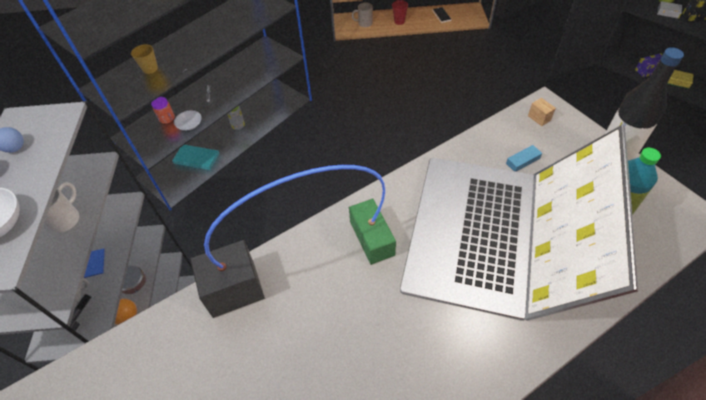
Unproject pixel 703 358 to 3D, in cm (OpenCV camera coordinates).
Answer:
(88.2, 39.9, 122.1)

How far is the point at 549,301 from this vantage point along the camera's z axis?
33.55 inches

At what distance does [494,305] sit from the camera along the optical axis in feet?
2.958

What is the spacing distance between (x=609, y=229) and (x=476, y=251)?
9.65 inches

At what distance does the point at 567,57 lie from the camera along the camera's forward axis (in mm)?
2469

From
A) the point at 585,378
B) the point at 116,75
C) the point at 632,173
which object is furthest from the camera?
the point at 116,75

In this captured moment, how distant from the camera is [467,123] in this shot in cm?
236.1

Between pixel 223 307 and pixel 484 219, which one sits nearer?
pixel 223 307

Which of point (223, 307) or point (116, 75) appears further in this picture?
point (116, 75)

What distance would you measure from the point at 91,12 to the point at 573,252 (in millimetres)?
1664

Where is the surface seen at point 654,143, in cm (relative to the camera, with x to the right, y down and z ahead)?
(138.8, -25.8, 223.4)

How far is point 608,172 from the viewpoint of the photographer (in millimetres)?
883

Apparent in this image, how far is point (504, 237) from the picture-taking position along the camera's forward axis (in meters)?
0.985

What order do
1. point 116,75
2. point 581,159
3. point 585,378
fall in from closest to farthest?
1. point 581,159
2. point 585,378
3. point 116,75

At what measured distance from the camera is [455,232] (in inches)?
39.31

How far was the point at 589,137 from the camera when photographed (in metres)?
1.154

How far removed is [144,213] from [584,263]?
1.843m

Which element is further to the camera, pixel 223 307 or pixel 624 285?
pixel 223 307

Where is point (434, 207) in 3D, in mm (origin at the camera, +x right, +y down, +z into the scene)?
(174, 15, 1039)

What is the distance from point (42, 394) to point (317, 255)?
54.5 cm

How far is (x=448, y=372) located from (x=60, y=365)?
2.292ft

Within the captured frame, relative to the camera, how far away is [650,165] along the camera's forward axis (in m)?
0.886

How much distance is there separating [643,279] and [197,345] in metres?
0.851
